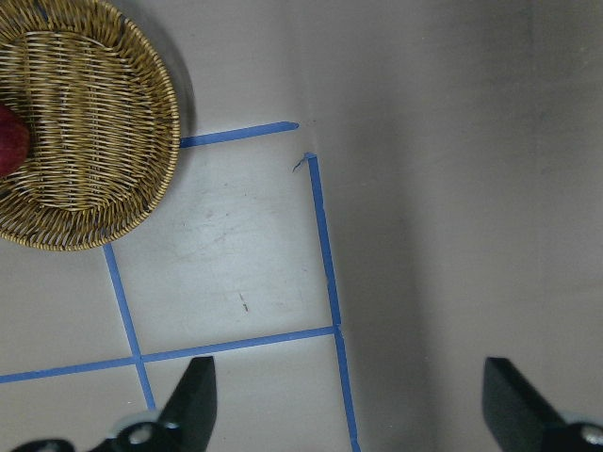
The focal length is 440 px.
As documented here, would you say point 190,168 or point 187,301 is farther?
point 187,301

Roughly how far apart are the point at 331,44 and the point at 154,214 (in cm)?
25.2

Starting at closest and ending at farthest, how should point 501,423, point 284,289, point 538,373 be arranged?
point 501,423
point 284,289
point 538,373

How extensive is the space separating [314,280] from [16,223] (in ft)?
1.018

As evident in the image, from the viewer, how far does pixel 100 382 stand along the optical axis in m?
0.507

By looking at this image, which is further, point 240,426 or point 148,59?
point 240,426

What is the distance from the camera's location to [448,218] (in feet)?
1.552

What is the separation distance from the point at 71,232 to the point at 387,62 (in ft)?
1.190

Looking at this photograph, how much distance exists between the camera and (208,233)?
470 millimetres

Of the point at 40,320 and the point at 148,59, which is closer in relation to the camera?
the point at 148,59

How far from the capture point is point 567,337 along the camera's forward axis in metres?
0.509

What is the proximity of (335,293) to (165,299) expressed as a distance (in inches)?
7.48

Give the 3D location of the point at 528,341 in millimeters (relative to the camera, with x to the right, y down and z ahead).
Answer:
(261, 133, 508)

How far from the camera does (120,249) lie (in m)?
0.472

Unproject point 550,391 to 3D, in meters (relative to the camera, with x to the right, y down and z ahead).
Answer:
(0.297, 0.197, 0.524)

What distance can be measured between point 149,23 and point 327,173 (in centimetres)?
22.8

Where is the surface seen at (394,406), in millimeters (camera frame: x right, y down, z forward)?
(108, 214, 523)

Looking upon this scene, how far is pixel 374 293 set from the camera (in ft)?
1.609

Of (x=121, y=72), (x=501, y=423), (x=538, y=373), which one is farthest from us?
(x=538, y=373)

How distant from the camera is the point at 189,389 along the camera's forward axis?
4.95 inches

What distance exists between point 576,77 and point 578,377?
34.5 centimetres

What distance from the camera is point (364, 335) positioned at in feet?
1.646

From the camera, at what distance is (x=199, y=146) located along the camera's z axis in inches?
17.72
